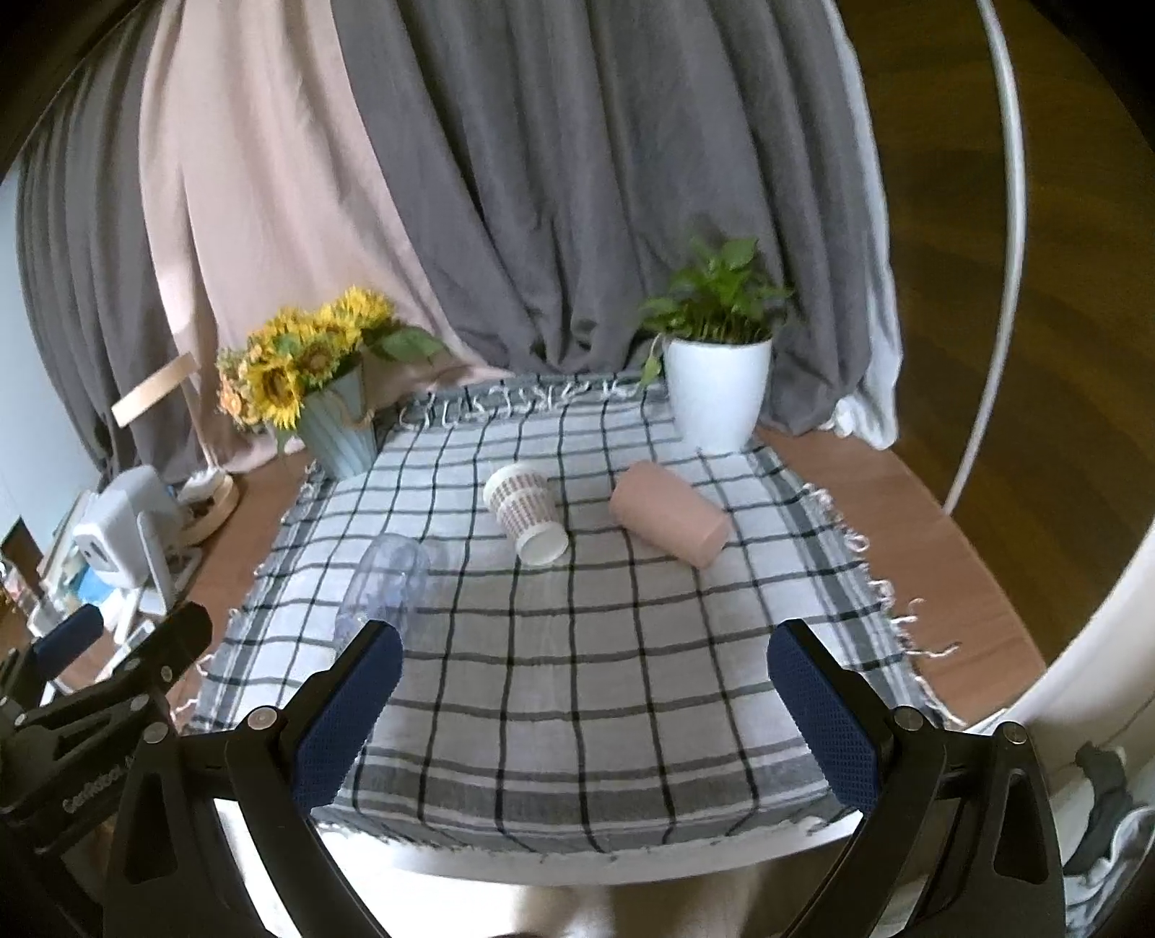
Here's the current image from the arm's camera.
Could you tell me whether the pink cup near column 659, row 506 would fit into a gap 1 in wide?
no
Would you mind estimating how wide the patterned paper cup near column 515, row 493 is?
2 in
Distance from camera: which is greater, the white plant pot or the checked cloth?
the white plant pot
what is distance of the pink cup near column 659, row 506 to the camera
16 in
